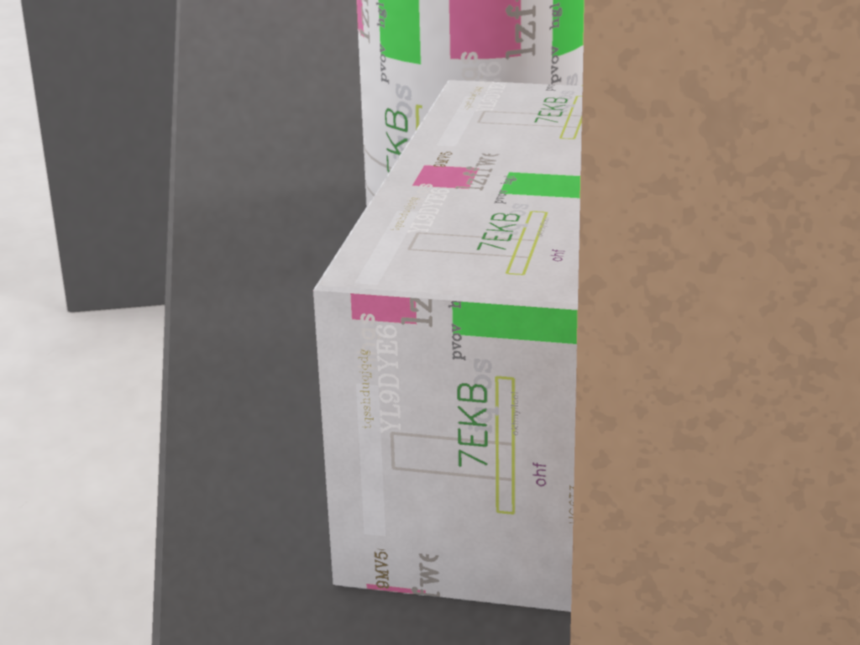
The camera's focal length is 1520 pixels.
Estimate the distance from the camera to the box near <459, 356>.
11.7 inches
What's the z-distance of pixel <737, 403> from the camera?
8.4 inches
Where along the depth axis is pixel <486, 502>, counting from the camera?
12.3 inches
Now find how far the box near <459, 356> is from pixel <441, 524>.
1.6 inches
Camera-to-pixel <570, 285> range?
11.6 inches
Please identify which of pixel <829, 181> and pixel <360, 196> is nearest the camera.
Pixel <829, 181>
